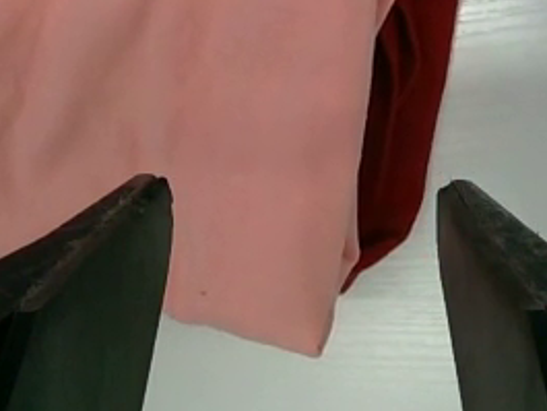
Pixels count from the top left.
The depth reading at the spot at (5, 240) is 0.296 m.
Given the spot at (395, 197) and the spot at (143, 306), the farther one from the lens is the spot at (395, 197).
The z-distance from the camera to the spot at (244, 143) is 0.255 m.
